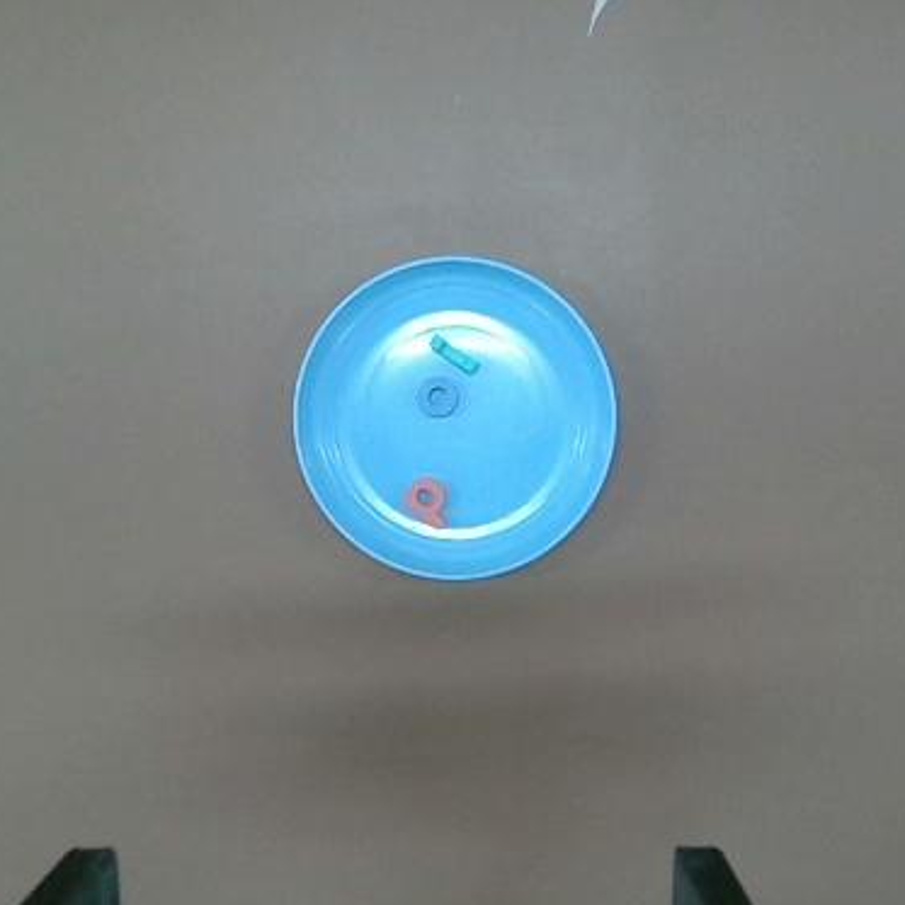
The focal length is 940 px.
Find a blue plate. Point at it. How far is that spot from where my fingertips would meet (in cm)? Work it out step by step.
Where the fingertips would meet: at (399, 868), depth ≈ 16.4 cm
Blue plate: at (454, 394), depth ≈ 58.7 cm
Ahead = object depth - fingertip depth = 58.7 - 16.4 = 42.3 cm
Right of the fingertips ≈ 0.8 cm
Down from the fingertips ≈ -13.6 cm
Total distance = √(ahead² + right² + down²) = √(42.3² + 0.8² + (-13.6)²) = 44.4 cm
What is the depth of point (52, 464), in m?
0.61
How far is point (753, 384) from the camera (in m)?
0.59
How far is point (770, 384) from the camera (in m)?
0.59
